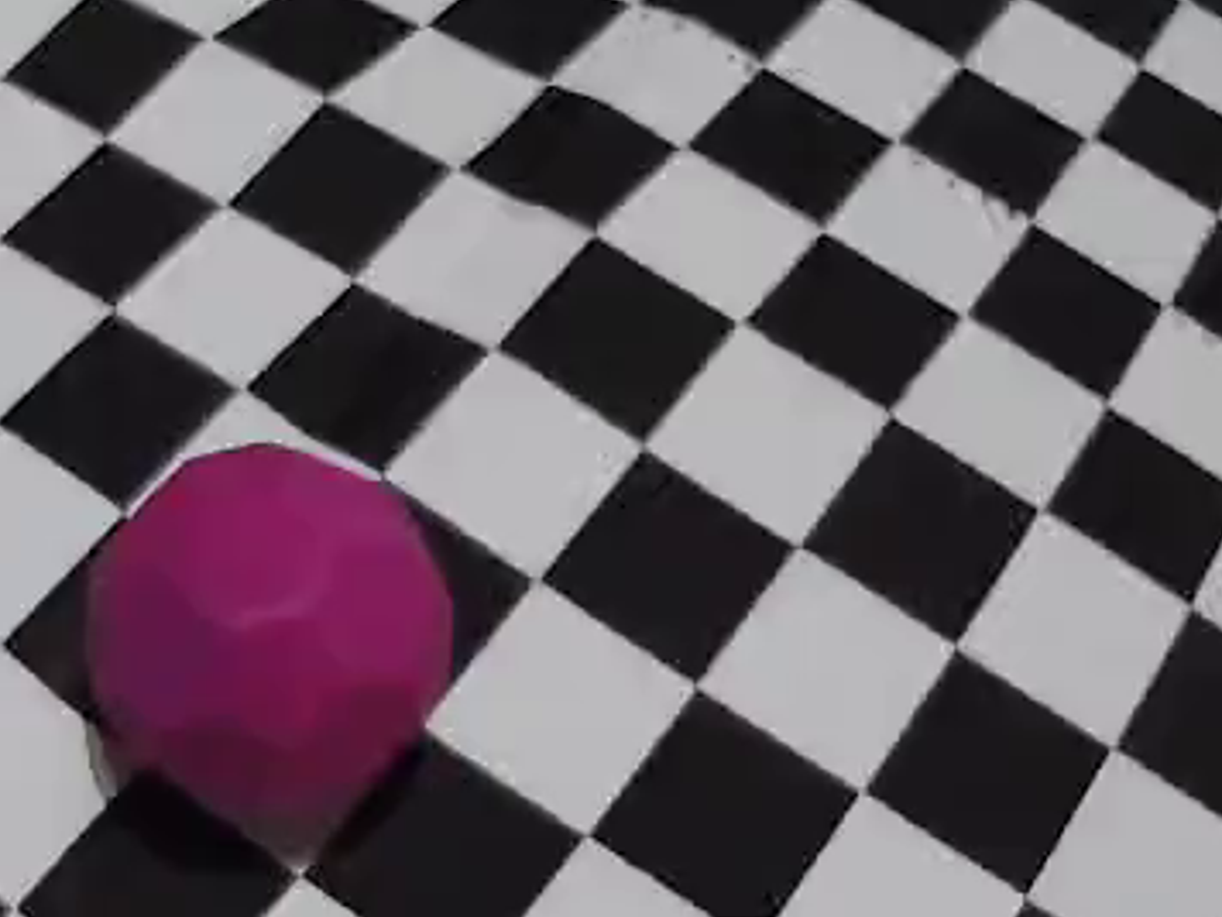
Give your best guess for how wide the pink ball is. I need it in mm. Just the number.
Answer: 34
